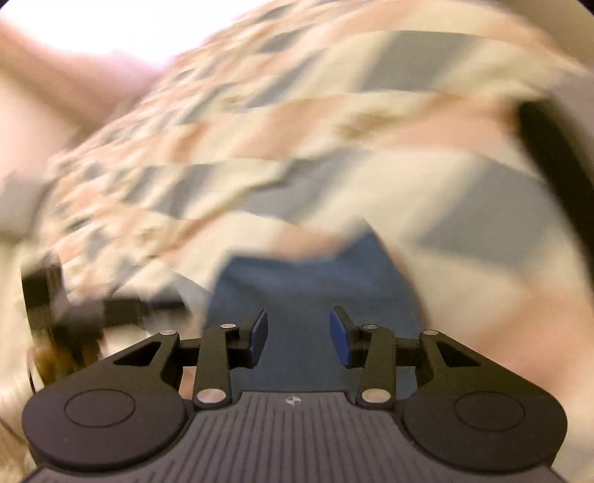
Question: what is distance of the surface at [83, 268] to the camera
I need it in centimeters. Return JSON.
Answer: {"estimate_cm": 67.1}

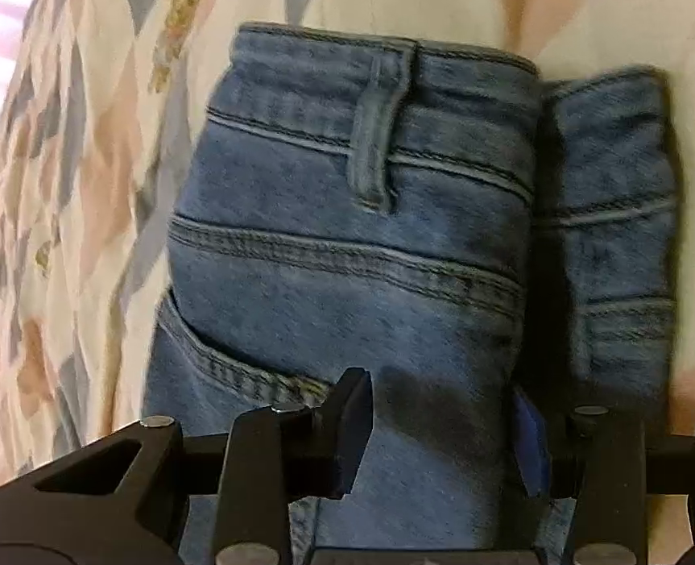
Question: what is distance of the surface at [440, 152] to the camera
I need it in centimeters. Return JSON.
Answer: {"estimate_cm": 13.9}

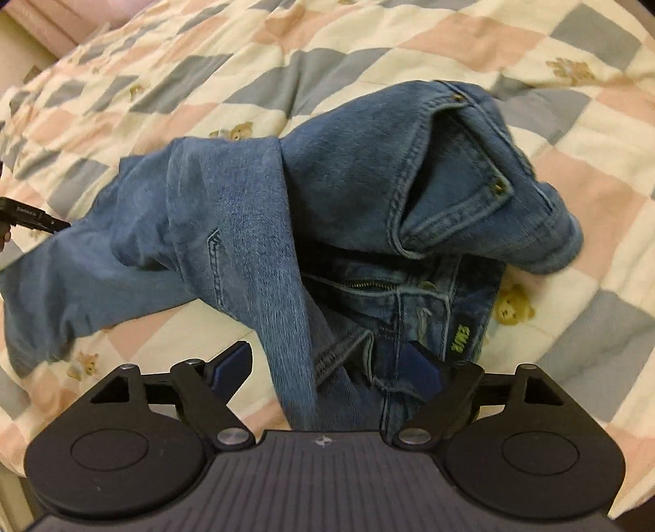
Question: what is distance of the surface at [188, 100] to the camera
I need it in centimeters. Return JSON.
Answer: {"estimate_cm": 34.7}

